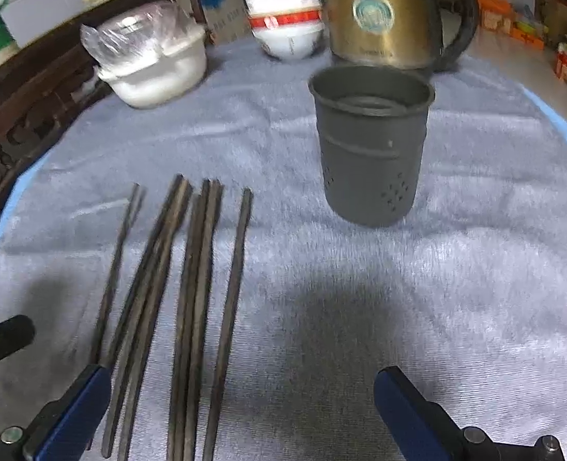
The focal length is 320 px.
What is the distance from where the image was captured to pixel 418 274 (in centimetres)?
20.2

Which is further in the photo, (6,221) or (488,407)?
(6,221)

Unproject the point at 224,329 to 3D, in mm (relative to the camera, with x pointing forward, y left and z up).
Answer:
(196, 38, -64)

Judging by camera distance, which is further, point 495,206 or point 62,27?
point 62,27

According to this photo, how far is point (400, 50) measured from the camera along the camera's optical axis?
1.121 feet

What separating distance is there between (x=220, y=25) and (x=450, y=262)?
6.996 feet

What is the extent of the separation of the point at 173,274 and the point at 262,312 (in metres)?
0.077

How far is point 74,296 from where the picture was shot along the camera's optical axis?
0.232m

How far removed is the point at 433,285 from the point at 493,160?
0.174 meters

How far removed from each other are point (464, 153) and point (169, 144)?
32.6cm

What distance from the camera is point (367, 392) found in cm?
16.2

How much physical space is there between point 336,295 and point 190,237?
0.120 meters

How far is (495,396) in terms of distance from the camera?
0.475ft

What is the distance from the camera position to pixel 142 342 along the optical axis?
7.65 inches

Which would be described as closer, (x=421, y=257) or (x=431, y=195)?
(x=421, y=257)

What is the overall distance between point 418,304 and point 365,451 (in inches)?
3.82

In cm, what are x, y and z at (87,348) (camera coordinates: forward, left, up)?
(19.9, 15.0, -8.9)

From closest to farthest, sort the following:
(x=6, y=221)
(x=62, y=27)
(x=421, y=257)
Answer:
(x=421, y=257) < (x=6, y=221) < (x=62, y=27)

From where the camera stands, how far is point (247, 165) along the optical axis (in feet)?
0.985

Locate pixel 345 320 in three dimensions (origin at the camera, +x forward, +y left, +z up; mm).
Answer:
(192, -40, -55)

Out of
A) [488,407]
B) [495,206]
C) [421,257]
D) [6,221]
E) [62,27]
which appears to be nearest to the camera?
[488,407]

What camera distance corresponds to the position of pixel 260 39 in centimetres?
42.8

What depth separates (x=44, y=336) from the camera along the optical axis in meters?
0.210
